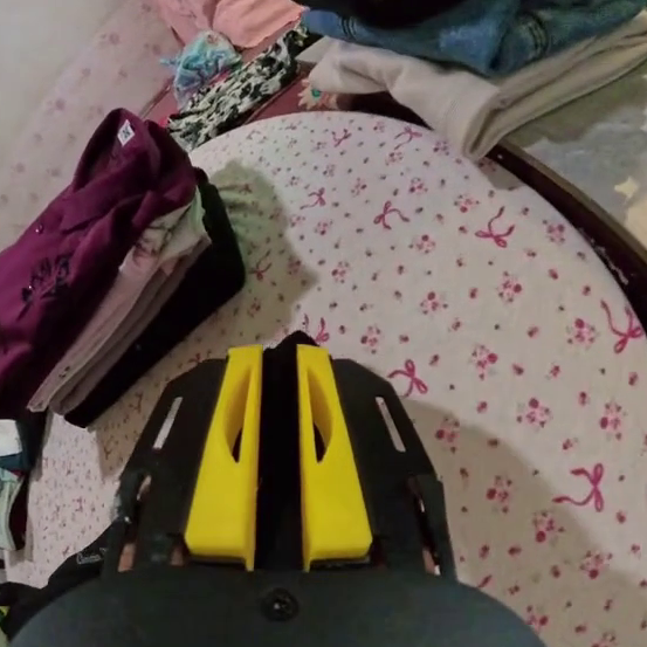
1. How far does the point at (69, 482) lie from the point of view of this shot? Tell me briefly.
Relative to the camera, the point at (69, 482) sits at a depth of 360mm.
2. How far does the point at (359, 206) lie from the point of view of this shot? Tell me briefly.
Relative to the camera, the point at (359, 206) sits at a depth of 273mm.
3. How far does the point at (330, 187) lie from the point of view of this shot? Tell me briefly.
Relative to the camera, the point at (330, 187) sits at a depth of 300mm.
